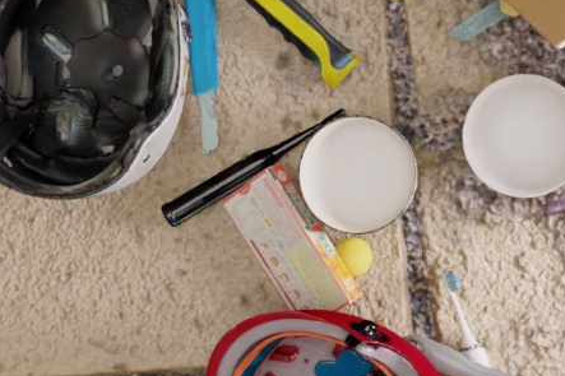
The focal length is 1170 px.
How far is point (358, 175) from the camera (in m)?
1.127
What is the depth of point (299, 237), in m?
1.154
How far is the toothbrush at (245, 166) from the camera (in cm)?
119.1
